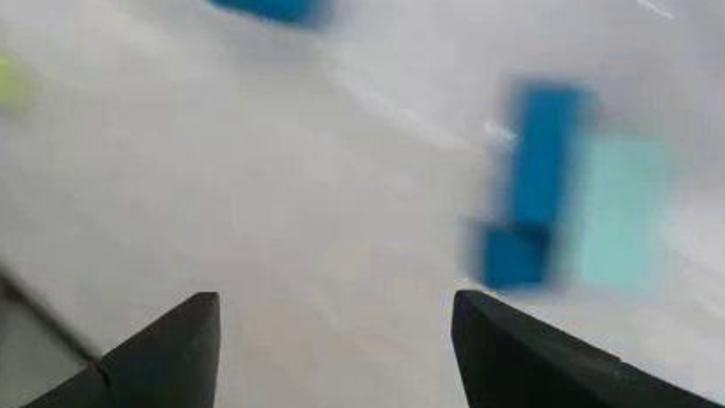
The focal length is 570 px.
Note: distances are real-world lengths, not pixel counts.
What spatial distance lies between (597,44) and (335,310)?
0.627 ft

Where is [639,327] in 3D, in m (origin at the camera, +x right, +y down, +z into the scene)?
(0.126, 0.057, 0.276)

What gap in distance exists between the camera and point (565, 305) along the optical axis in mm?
287

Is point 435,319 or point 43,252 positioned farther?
point 43,252

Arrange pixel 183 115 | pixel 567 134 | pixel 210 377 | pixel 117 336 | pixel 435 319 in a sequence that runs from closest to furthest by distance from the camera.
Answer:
1. pixel 210 377
2. pixel 567 134
3. pixel 435 319
4. pixel 183 115
5. pixel 117 336

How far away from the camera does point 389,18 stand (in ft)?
0.964

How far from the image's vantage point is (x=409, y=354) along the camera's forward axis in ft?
1.062

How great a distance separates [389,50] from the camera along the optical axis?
0.975 feet

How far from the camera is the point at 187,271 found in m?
0.377

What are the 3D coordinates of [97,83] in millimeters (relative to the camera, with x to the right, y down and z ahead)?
(-182, -83, 377)

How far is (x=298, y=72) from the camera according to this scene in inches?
12.53

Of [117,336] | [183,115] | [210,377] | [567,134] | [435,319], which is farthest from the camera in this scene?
[117,336]

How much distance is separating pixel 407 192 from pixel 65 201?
26.9 cm

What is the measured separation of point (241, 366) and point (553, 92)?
25.1 cm

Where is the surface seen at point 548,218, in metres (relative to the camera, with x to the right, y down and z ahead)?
(0.079, 0.007, 0.259)

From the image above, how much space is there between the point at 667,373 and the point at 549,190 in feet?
0.337

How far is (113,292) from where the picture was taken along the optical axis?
1.345ft

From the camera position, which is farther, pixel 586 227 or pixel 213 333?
pixel 586 227

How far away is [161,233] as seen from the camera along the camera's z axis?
380 mm

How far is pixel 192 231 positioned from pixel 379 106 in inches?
6.01

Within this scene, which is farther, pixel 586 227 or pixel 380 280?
pixel 380 280

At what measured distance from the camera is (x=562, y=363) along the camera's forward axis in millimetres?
80

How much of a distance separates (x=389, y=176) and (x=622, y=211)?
0.362 ft
